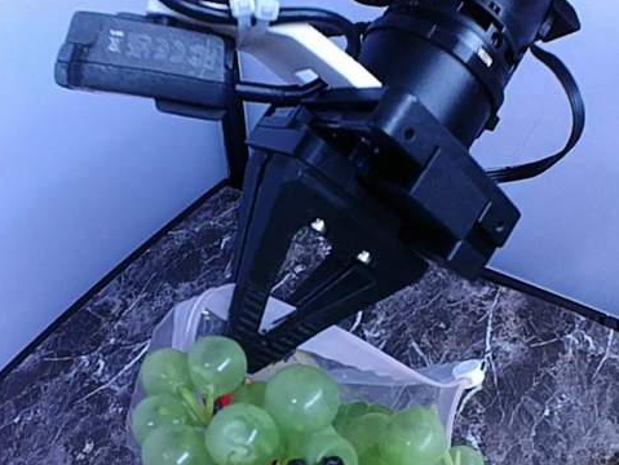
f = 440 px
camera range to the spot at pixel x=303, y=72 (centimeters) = 13
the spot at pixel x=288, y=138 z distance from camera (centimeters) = 14
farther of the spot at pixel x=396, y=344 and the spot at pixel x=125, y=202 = spot at pixel x=125, y=202
